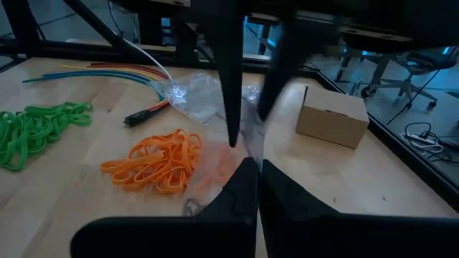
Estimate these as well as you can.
Tell me how wide the cardboard box is. Answer in cm. Format: JSON
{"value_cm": 10.3}
